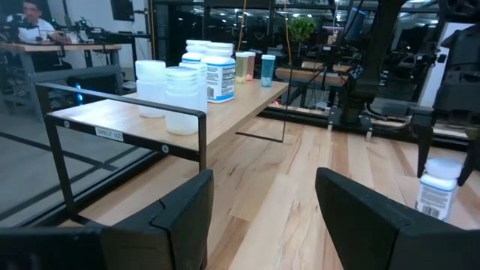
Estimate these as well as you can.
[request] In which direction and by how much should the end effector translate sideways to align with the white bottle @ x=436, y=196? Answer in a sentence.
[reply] In the left-right direction, the white bottle @ x=436, y=196 is displaced from the claw by 25.6 cm to the right.
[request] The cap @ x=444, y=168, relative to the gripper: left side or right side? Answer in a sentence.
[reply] With the gripper as reference, the cap @ x=444, y=168 sits to the right.
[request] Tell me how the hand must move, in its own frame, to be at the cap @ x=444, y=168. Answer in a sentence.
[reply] Using the gripper's own axes, the move from the fingertips to the cap @ x=444, y=168 is 25.8 cm to the right, 9.2 cm down and 19.2 cm forward.
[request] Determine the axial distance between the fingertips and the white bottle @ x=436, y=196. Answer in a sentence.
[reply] To be level with the white bottle @ x=436, y=196, the gripper must still advance 18.8 cm.
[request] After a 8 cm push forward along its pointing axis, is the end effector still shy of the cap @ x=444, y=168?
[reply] yes
